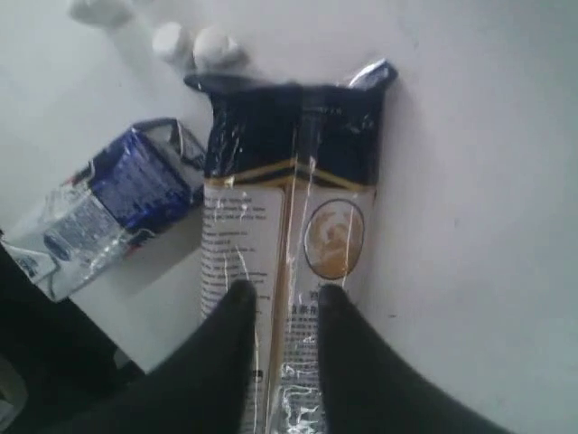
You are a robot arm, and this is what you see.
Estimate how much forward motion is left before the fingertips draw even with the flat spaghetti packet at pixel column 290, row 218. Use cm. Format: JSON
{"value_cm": 9.1}
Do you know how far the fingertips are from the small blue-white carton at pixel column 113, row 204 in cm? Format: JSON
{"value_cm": 11.4}
